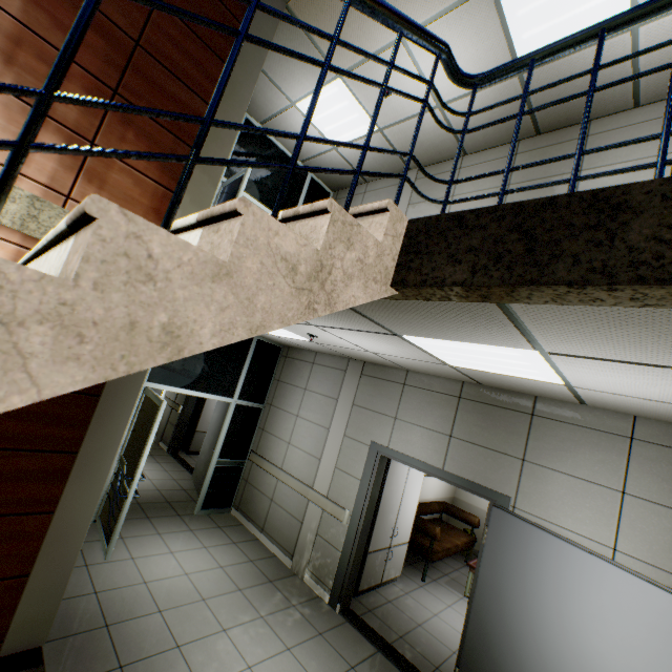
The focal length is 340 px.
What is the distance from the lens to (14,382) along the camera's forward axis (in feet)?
1.94

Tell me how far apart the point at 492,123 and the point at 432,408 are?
346cm

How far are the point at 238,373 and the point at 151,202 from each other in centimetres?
361

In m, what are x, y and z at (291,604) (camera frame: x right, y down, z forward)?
(-0.57, 3.41, 4.27)

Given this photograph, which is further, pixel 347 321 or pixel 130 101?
pixel 130 101

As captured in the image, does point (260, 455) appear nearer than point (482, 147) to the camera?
No

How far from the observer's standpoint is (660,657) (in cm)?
229

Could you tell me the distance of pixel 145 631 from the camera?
10.7 feet

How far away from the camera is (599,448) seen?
3197 millimetres

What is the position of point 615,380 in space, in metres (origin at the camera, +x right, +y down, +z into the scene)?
(1.74, 0.28, 2.09)

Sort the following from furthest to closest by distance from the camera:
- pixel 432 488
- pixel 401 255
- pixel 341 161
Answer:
pixel 432 488 → pixel 341 161 → pixel 401 255

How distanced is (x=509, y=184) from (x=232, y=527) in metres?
6.90

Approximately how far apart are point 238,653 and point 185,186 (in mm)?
4343

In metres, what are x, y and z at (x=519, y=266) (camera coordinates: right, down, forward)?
(0.56, -0.22, 1.04)

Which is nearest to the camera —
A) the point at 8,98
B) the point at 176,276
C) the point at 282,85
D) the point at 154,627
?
the point at 176,276

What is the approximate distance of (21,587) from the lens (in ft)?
8.95

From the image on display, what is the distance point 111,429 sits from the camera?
120 inches

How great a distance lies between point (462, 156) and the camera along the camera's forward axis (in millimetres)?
5328

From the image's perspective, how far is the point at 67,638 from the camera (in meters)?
2.96

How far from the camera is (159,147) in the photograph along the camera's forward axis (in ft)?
10.2

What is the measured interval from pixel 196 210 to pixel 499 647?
16.5ft

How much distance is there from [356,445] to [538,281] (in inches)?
172
